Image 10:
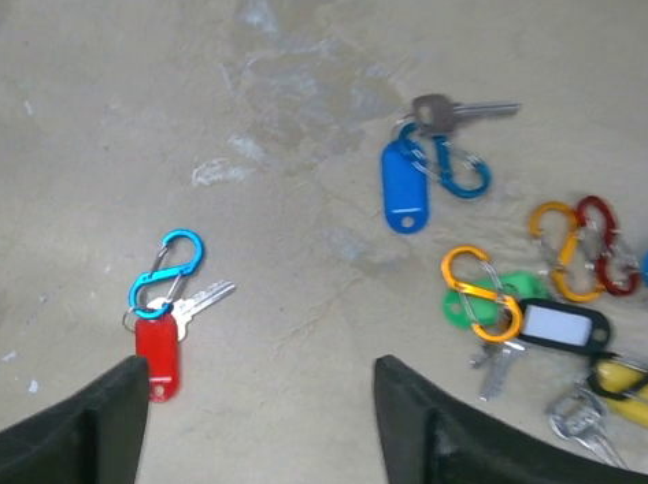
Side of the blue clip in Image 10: left.
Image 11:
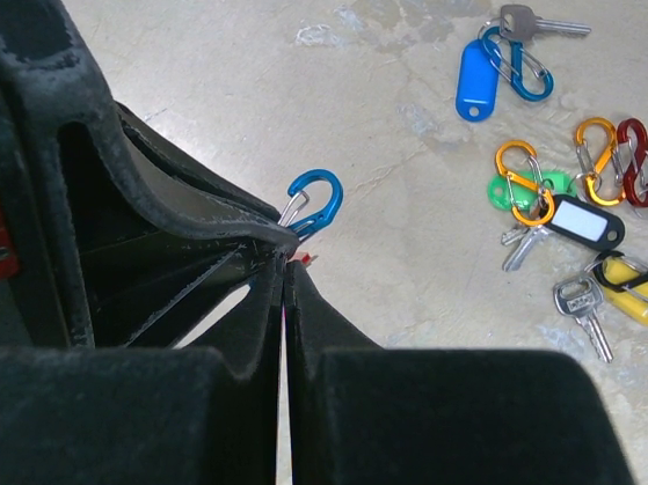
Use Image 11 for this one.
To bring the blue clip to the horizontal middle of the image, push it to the left.
